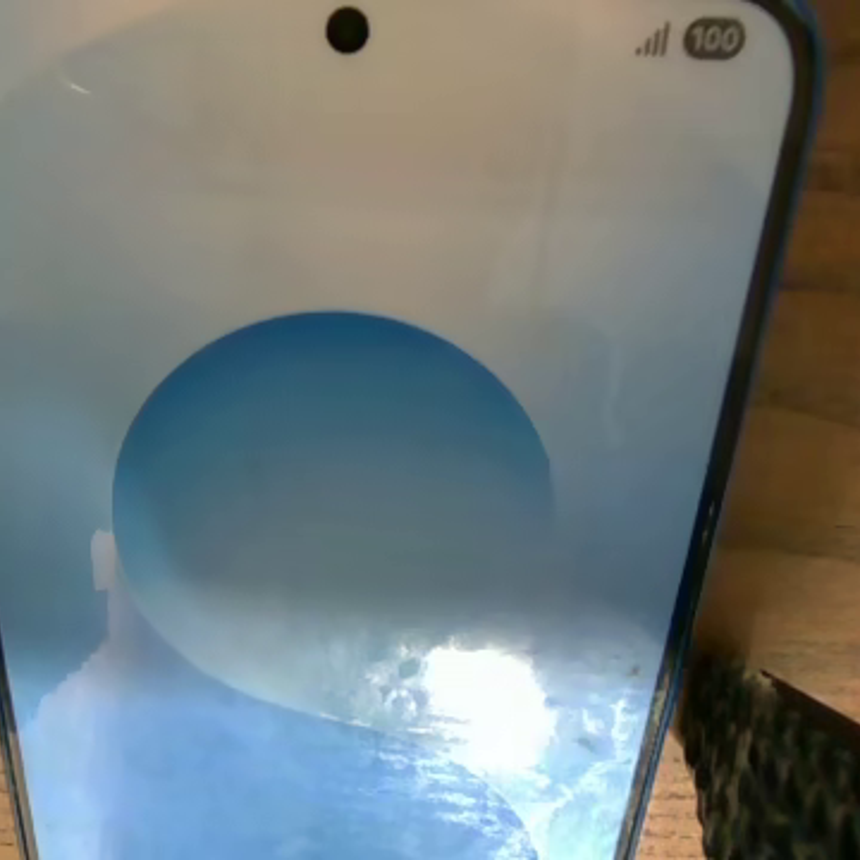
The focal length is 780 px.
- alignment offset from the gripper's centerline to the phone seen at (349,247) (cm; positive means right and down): (0.3, -5.7)
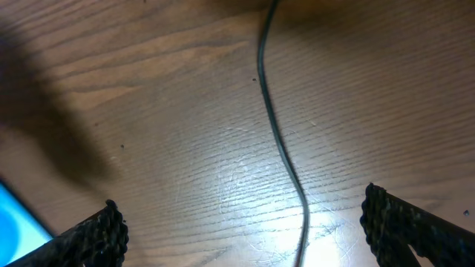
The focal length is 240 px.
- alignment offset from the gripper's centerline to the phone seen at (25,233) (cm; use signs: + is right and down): (-23.5, 14.3)
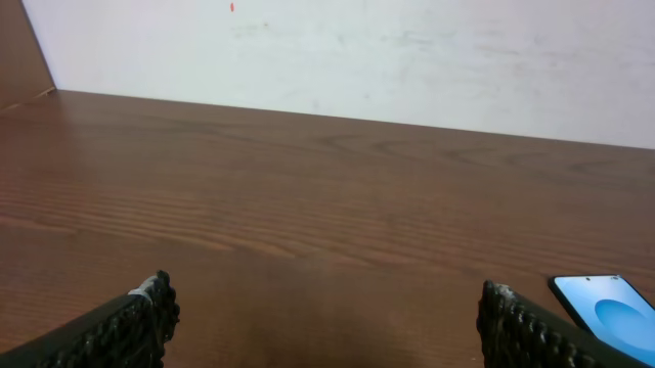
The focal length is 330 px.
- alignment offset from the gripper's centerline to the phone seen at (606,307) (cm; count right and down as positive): (24.1, 15.0)
